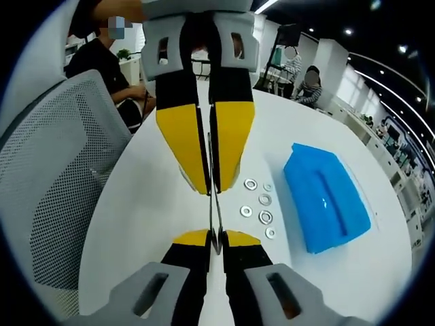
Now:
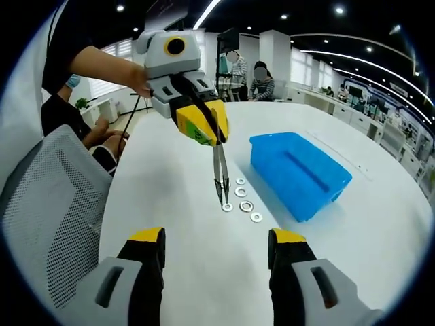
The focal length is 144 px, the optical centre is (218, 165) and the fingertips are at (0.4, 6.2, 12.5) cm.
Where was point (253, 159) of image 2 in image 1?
[287, 167]
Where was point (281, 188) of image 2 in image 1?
[304, 210]
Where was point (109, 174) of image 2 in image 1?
[128, 130]
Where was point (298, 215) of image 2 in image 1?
[310, 245]
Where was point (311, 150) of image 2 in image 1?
[344, 180]
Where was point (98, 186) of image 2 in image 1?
[113, 139]
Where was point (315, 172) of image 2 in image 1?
[339, 206]
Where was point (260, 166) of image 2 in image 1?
[292, 178]
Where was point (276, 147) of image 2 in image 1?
[314, 163]
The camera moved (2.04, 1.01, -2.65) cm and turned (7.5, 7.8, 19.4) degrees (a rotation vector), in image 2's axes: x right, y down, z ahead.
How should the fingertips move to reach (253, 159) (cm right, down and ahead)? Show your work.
Match in image 1: (287, 167)
Lens distortion: too large to triangulate
Depth by eye ≈ 25.7 cm
Right of the camera = (x − centre x) × depth ÷ focal length = (253 − 218) × 25.7 ÷ 144 = 6.2 cm
Down from the camera = (y − centre y) × depth ÷ focal length = (159 − 165) × 25.7 ÷ 144 = -1.1 cm
From the fingertips = (right, down, depth) − fingertips = (6.2, -1.1, 25.7) − (0.4, 6.2, 12.5) = (5.8, -7.3, 13.2) cm
Is that point where the fingertips would close? no
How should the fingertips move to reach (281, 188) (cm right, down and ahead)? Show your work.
Match in image 1: (304, 210)
Lens distortion: too large to triangulate
Depth by eye ≈ 18.8 cm
Right of the camera ≈ 9.0 cm
Down from the camera ≈ 3.3 cm
From the fingertips = (right, down, depth) − fingertips = (9.0, 3.3, 18.8) − (0.4, 6.2, 12.5) = (8.6, -2.9, 6.3) cm
Is that point where the fingertips would close? no
